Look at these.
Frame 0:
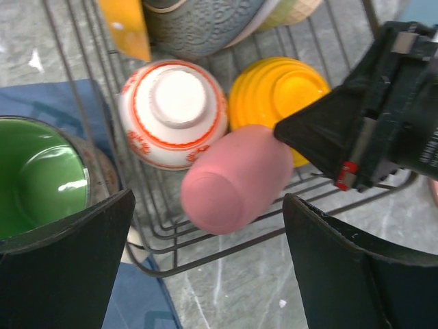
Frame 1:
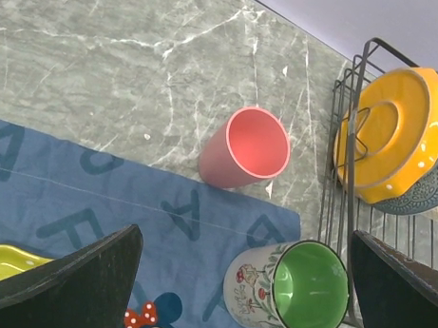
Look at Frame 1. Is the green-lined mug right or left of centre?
right

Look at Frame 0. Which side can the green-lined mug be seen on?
left

